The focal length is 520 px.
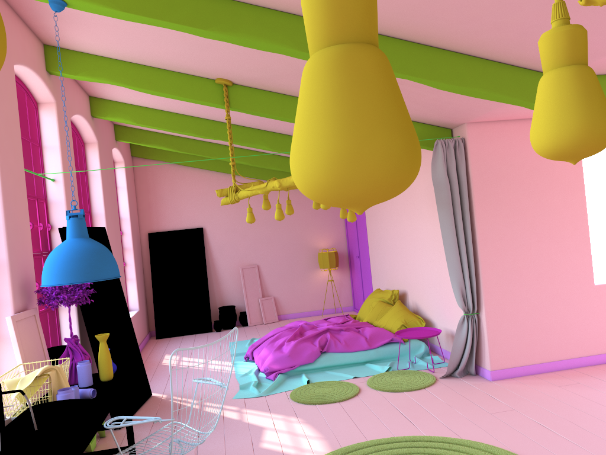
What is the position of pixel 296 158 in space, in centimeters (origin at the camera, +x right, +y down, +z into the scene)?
(-1, -6, 39)

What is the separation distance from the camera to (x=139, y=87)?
224 inches

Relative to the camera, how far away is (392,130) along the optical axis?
1.20ft

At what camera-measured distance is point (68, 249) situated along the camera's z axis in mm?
3534

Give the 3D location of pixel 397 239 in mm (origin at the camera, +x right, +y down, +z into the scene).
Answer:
(1541, 89, 8565)

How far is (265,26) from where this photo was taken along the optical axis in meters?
3.88

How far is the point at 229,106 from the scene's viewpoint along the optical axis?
5836mm

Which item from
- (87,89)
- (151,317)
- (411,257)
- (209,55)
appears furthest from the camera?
(151,317)

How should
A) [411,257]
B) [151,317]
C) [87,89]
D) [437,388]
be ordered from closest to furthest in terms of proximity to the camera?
[437,388], [87,89], [411,257], [151,317]

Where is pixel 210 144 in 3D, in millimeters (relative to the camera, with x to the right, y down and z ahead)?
(-1679, -1616, 9572)

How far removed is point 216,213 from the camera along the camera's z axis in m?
11.4

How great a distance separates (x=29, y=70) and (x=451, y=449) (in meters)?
5.13

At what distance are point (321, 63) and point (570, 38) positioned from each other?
45cm

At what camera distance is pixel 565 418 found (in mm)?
4682

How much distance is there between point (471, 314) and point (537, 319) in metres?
0.74

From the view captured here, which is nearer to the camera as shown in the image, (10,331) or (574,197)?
(10,331)

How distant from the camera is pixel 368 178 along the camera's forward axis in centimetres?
36

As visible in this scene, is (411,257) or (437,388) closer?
(437,388)

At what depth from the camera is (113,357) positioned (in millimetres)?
5889

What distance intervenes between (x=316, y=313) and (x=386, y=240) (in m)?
3.31

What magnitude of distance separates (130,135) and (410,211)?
16.8 ft

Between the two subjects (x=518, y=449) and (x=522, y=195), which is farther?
(x=522, y=195)

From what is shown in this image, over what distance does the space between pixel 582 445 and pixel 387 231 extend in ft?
17.2
